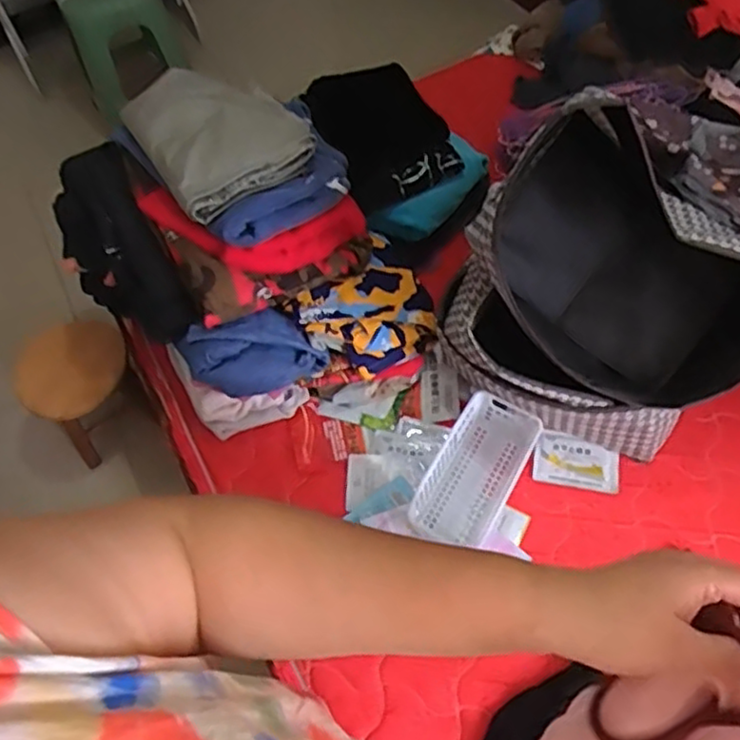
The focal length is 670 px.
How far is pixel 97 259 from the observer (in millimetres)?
1213

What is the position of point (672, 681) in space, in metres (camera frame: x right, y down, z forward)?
(0.174, 0.179, 0.395)

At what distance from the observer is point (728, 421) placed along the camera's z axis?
113.2cm

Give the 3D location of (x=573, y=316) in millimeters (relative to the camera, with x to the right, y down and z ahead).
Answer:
(327, -88, 1071)

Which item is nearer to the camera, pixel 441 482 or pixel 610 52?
pixel 441 482

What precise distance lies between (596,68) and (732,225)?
0.706 metres

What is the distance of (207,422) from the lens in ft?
3.848

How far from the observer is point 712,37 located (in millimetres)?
1356

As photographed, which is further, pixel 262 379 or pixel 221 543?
pixel 262 379

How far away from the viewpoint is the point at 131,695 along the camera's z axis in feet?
0.944

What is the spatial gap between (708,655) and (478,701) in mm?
690

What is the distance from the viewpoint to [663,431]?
1050 mm

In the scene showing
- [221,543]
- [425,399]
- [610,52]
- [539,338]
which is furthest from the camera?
[610,52]

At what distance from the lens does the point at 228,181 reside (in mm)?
1040

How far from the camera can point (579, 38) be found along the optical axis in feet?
4.943

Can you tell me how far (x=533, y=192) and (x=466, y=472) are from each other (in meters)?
0.470

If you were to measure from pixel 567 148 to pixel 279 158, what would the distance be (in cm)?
45.0

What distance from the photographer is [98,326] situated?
1503 mm

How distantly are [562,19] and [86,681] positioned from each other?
1660 mm

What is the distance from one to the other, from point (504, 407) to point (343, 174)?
48.7 centimetres

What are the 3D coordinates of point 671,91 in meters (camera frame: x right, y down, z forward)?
(0.641, -0.591, 1.391)

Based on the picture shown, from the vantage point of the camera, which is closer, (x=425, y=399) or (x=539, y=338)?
(x=539, y=338)

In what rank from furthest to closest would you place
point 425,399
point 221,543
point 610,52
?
point 610,52
point 425,399
point 221,543
